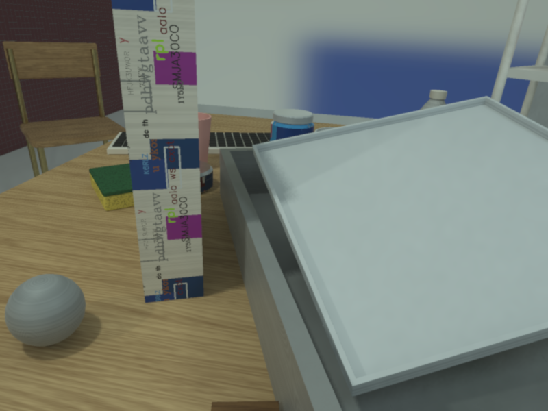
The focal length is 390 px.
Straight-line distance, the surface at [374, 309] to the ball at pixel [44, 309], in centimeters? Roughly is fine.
24cm
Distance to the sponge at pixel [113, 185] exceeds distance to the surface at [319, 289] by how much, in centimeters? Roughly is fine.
26cm
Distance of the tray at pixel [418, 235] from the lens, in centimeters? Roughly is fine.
32cm
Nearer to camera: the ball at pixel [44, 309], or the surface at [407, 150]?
the ball at pixel [44, 309]
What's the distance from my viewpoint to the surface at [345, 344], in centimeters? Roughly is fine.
25cm
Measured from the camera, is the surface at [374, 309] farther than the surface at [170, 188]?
no
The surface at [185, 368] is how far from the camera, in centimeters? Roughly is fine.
30cm
